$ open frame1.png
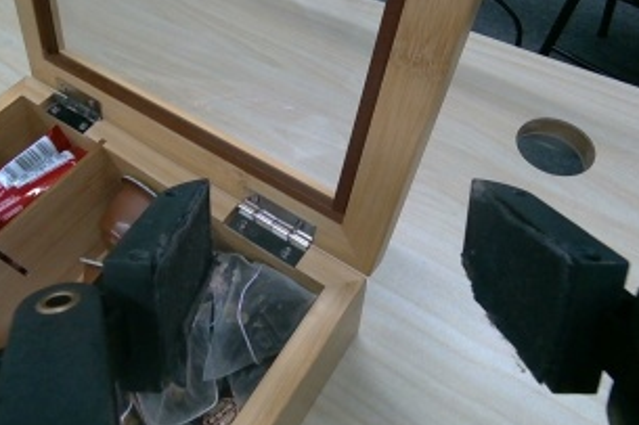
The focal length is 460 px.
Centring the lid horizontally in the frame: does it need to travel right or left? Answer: Right.
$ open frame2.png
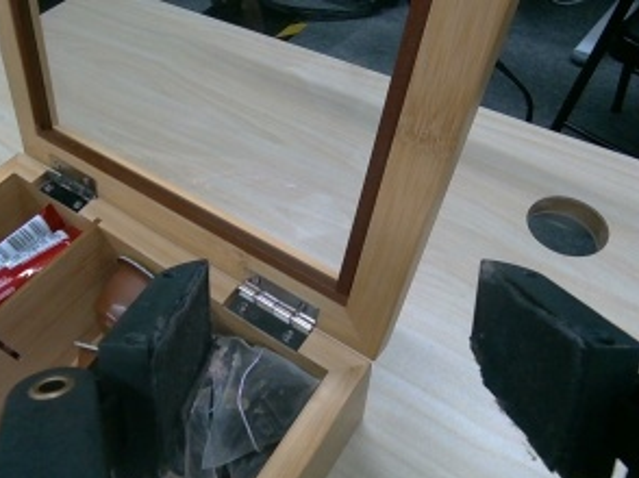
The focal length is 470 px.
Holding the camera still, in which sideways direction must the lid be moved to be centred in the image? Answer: Right.
